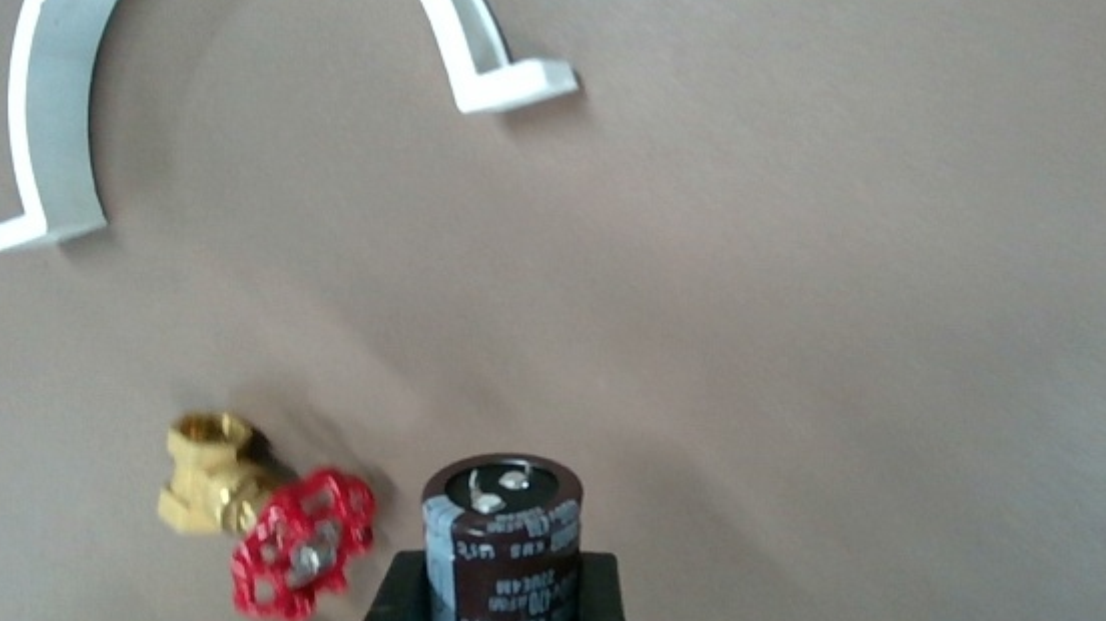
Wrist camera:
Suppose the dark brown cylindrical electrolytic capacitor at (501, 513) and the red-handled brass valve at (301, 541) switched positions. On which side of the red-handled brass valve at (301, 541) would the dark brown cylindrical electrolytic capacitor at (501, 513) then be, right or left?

left

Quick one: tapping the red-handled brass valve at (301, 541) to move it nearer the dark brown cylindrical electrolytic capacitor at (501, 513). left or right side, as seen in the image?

left

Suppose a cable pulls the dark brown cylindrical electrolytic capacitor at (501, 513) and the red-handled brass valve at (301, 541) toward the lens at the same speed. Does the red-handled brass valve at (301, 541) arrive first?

no

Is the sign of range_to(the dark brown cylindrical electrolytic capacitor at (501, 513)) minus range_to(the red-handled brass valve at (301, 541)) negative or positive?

negative

